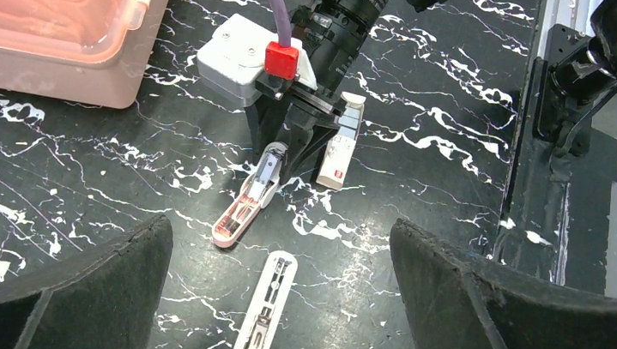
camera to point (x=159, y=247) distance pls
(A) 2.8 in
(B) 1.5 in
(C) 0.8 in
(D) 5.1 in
(D) 5.1 in

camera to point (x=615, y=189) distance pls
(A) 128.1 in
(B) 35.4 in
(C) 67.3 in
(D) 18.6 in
(D) 18.6 in

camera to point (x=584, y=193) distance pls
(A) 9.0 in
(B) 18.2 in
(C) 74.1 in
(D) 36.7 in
(B) 18.2 in

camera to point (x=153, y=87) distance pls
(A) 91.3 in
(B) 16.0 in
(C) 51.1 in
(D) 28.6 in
(B) 16.0 in

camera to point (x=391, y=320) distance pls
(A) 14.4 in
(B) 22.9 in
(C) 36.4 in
(A) 14.4 in

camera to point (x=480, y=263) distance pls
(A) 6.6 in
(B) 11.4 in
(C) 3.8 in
(C) 3.8 in

